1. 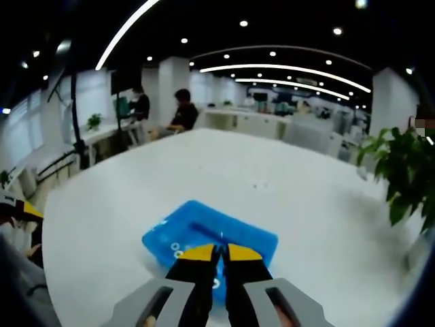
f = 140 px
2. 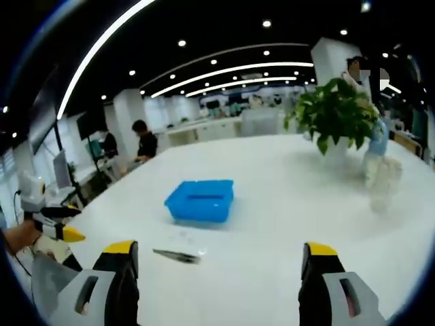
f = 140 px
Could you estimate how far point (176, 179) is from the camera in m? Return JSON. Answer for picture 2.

{"value_m": 0.616}

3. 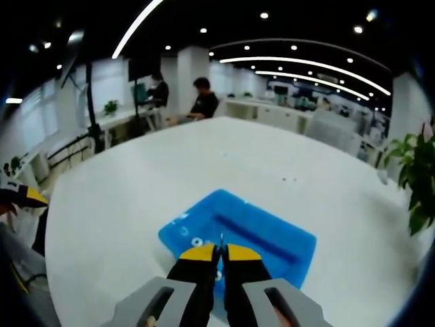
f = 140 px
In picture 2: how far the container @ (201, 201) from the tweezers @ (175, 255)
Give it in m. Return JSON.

{"value_m": 0.192}

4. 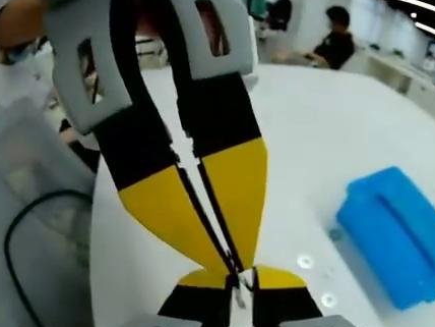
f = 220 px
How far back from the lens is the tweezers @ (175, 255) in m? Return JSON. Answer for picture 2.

{"value_m": 0.258}

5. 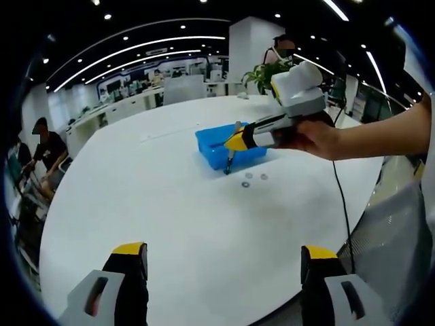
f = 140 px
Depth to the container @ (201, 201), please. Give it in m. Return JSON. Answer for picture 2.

{"value_m": 0.424}

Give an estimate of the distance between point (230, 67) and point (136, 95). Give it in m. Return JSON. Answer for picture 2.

{"value_m": 2.848}

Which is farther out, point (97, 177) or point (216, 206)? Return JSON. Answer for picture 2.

{"value": "point (97, 177)"}

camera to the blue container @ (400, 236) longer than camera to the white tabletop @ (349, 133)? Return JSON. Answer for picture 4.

{"value": false}

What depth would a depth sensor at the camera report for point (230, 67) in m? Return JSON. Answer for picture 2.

{"value_m": 3.495}

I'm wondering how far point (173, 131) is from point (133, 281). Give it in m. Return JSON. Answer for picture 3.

{"value_m": 0.704}

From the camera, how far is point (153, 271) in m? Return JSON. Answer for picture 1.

{"value_m": 0.174}

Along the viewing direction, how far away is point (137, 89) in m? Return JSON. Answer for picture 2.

{"value_m": 3.015}

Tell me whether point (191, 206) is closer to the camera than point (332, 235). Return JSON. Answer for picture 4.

{"value": true}

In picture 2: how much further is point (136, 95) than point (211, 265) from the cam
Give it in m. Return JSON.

{"value_m": 2.804}

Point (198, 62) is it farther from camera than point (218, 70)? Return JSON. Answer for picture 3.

{"value": false}

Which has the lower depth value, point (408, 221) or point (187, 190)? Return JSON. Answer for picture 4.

{"value": "point (187, 190)"}

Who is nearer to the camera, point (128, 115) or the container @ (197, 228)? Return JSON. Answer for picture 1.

{"value": "container @ (197, 228)"}

